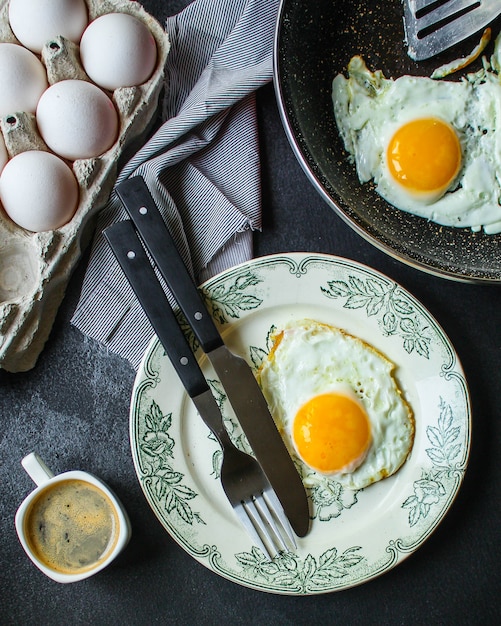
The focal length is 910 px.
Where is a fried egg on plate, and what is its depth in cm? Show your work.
Location: (336, 403)
Endpoints: (282, 331), (390, 473)
Apparent size = √((390 − 282)² + (473 − 331)²) = 178 px
Physical size ≈ 9.9 cm
Distance = focal length × physical size ÷ apparent size = 910 × 9.9 ÷ 178 = 50.6 cm
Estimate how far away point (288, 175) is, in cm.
53.2
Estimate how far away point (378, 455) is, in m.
0.503
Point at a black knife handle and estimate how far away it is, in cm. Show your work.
Location: (168, 260)
Endpoints: (126, 180), (214, 348)
Apparent size = √((214 − 126)² + (348 − 180)²) = 190 px
Physical size ≈ 10.3 cm
Distance = focal length × physical size ÷ apparent size = 910 × 10.3 ÷ 190 = 49.3 cm
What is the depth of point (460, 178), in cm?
49.6
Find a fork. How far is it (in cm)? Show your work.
Location: (196, 385)
Endpoints: (115, 226), (280, 550)
Apparent size = √((280 − 115)² + (550 − 226)²) = 364 px
Physical size ≈ 19.9 cm
Distance = focal length × physical size ÷ apparent size = 910 × 19.9 ÷ 364 = 49.8 cm
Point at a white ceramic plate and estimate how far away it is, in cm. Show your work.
Location: (337, 509)
Endpoints: (202, 563), (412, 296)
Apparent size = √((412 − 202)² + (563 − 296)²) = 340 px
Physical size ≈ 19.0 cm
Distance = focal length × physical size ÷ apparent size = 910 × 19.0 ÷ 340 = 50.9 cm
